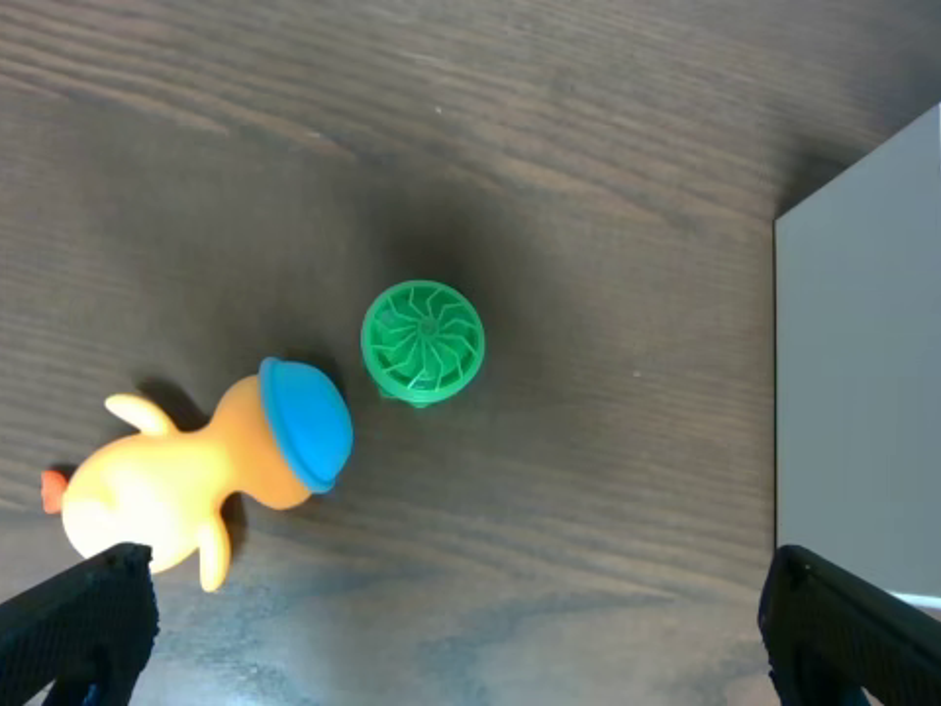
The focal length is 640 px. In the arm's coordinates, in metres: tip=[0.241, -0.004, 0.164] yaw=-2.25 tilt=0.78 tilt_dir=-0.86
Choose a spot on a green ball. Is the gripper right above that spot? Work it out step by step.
Green ball: pixel (420, 324)
Where the gripper would land: (368, 562)
Offset right in the picture ≈ 0.015 m
Offset up in the picture ≈ 0.094 m
Picture right, in the arm's axes = (cos(yaw), sin(yaw)) = (cos(-2.25), sin(-2.25)) = (-0.628, -0.778)
Picture up, in the arm's axes = (-sin(yaw), cos(yaw)) = (0.778, -0.628)
Move = offset right × picture right + offset up × picture up = 0.015 × (-0.628, -0.778) + 0.094 × (0.778, -0.628) = (0.064, -0.071) m
Target = tip + move = (0.241, -0.004) + (0.064, -0.071) = (0.305, -0.075) m
Distance to move = √(0.064² + (-0.071)²) = 0.096 m
Lined up (within 0.02 m)? 0.096 ≥ 0.02, so no
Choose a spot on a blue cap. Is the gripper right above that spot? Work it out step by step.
Blue cap: pixel (308, 412)
Where the gripper would land: (368, 562)
Offset right in the picture ≈ -0.026 m
Offset up in the picture ≈ 0.052 m
Picture right, in the arm's axes = (cos(yaw), sin(yaw)) = (cos(-2.25), sin(-2.25)) = (-0.628, -0.778)
Picture up, in the arm's axes = (-sin(yaw), cos(yaw)) = (0.778, -0.628)
Move = offset right × picture right + offset up × picture up = -0.026 × (-0.628, -0.778) + 0.052 × (0.778, -0.628) = (0.057, -0.012) m
Target = tip + move = (0.241, -0.004) + (0.057, -0.012) = (0.298, -0.016) m
Distance to move = √(0.057² + (-0.012)²) = 0.058 m
Lined up (within 0.02 m)? 0.058 ≥ 0.02, so no
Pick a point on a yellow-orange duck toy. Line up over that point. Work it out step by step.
Yellow-orange duck toy: pixel (146, 491)
Where the gripper would land: (368, 562)
Offset right in the picture ≈ -0.078 m
Offset up in the picture ≈ 0.022 m
Picture right, in the arm's axes = (cos(yaw), sin(yaw)) = (cos(-2.25), sin(-2.25)) = (-0.628, -0.778)
Picture up, in the arm's axes = (-sin(yaw), cos(yaw)) = (0.778, -0.628)
Move = offset right × picture right + offset up × picture up = -0.078 × (-0.628, -0.778) + 0.022 × (0.778, -0.628) = (0.066, 0.047) m
Target = tip + move = (0.241, -0.004) + (0.066, 0.047) = (0.307, 0.043) m
Distance to move = √(0.066² + 0.047²) = 0.081 m
Lined up before moving (within 0.02 m)? 0.081 ≥ 0.02, so no
